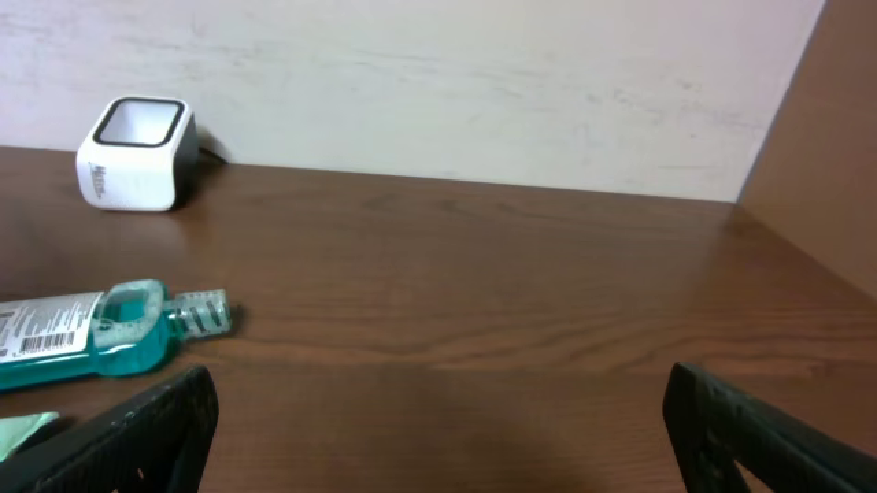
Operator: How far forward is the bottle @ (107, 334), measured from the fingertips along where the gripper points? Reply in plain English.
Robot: Projected onto the approach axis, the distance from the fingertips to the bottle @ (107, 334) comes to 142 mm.
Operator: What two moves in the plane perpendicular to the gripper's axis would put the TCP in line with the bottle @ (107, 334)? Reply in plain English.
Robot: To line the gripper up with the bottle @ (107, 334) in its own frame, it should move 195 mm to the left and 86 mm down.
